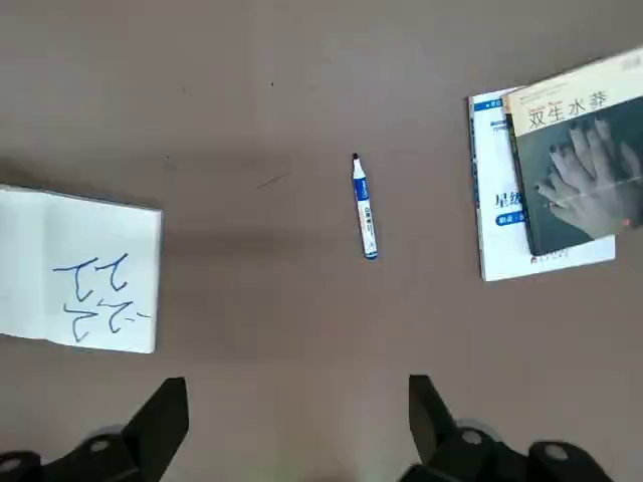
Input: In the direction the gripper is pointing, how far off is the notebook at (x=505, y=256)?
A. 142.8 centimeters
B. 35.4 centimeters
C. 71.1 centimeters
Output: B
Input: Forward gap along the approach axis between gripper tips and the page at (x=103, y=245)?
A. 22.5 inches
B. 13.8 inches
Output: B
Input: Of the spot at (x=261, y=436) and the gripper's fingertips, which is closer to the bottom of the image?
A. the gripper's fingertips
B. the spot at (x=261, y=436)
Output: B
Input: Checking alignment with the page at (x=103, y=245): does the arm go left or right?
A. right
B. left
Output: B
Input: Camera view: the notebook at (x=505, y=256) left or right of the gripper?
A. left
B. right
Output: B
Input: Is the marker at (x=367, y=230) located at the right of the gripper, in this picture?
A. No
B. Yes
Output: B
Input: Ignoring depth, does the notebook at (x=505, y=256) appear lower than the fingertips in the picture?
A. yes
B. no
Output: B
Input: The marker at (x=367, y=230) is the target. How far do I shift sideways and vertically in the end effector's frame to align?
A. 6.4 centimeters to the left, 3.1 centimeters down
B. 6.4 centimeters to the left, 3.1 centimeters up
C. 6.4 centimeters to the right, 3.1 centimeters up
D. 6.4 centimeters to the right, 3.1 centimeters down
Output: C
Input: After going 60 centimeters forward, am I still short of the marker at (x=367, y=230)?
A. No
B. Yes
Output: A
